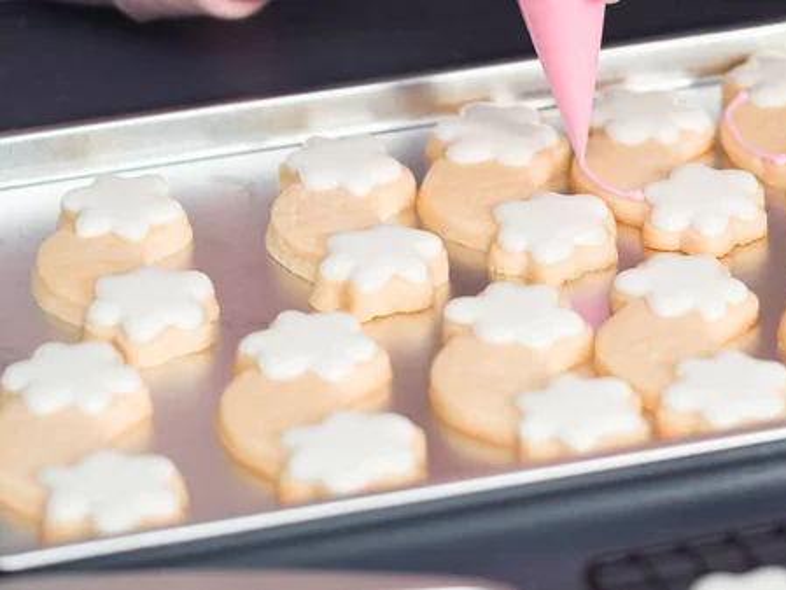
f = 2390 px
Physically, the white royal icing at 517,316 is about 50 millimeters in length.
